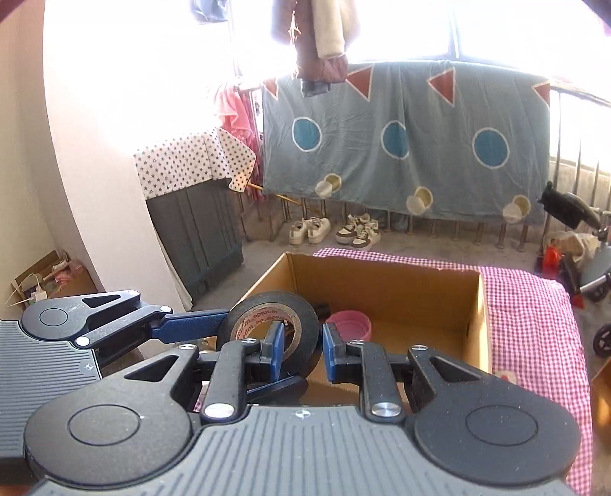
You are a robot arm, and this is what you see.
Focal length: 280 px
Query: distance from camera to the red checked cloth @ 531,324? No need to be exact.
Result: About 34 cm
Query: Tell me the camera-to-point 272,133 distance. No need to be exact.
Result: About 165 cm
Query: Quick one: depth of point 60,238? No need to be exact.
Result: About 83 cm
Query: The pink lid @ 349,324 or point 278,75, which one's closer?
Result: The pink lid @ 349,324
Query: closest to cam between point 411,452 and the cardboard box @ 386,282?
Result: Point 411,452
